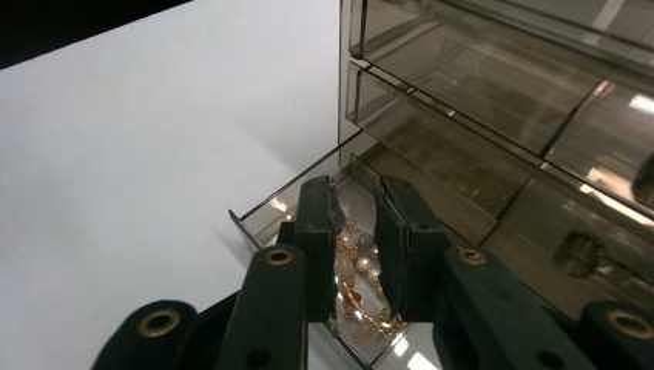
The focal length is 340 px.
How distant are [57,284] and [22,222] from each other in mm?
49

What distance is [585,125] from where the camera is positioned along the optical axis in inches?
3.24

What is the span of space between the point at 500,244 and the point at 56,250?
0.204 meters

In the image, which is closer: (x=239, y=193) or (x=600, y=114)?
(x=600, y=114)

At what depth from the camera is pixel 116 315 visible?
0.144 metres

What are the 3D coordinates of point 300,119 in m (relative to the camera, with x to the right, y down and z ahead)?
(-0.017, -0.043, 0.217)

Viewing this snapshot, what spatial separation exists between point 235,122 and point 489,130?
0.158 meters

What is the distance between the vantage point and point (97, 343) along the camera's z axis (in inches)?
5.43

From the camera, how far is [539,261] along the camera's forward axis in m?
0.118

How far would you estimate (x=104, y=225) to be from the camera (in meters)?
0.172

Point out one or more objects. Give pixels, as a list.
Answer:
- gold-and-pearl bead chain [355,267]

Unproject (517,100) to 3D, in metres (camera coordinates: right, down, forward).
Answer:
(0.054, -0.024, 0.093)

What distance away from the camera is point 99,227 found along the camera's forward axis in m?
0.171

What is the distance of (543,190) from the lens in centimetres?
9.9

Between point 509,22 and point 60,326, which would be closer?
point 509,22

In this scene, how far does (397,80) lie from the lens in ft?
0.405

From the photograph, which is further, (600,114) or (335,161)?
(335,161)

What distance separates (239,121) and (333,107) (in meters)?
0.063
